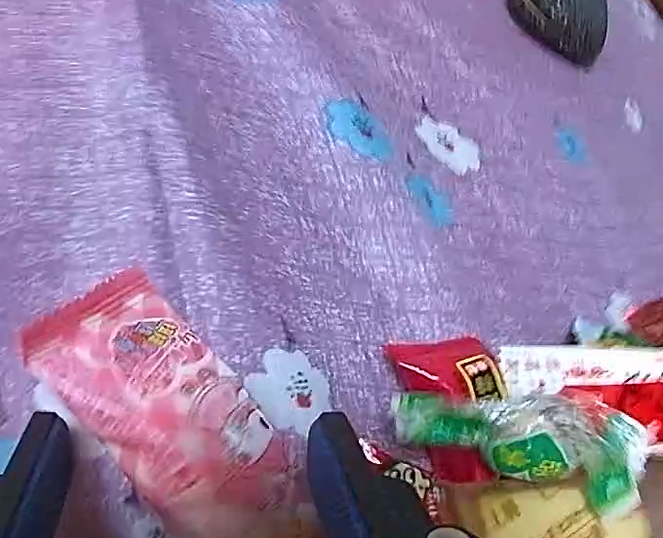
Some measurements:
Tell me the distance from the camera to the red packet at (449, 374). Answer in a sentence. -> The range from the camera to the red packet at (449, 374) is 158 millimetres.
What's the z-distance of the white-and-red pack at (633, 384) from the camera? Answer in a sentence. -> The estimated depth of the white-and-red pack at (633, 384) from the camera is 162 millimetres.
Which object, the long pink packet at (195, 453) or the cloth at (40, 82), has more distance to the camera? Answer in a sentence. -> As for the long pink packet at (195, 453) and the cloth at (40, 82), the farther away is the cloth.
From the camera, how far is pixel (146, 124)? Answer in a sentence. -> Relative to the camera, pixel (146, 124) sits at a depth of 157 millimetres.
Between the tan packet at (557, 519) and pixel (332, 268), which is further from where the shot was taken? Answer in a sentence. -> In terms of distance to the camera, between pixel (332, 268) and the tan packet at (557, 519) the larger belongs to pixel (332, 268).
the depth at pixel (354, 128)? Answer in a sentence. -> Pixel (354, 128) appears at a camera distance of 198 millimetres.
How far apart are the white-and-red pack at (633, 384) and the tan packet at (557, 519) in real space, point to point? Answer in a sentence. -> Taking depth into account, the white-and-red pack at (633, 384) and the tan packet at (557, 519) are 51 millimetres apart.
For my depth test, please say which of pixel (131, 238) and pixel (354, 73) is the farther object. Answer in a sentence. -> Comparing pixel (131, 238) with pixel (354, 73), the object at greater depth is pixel (354, 73).
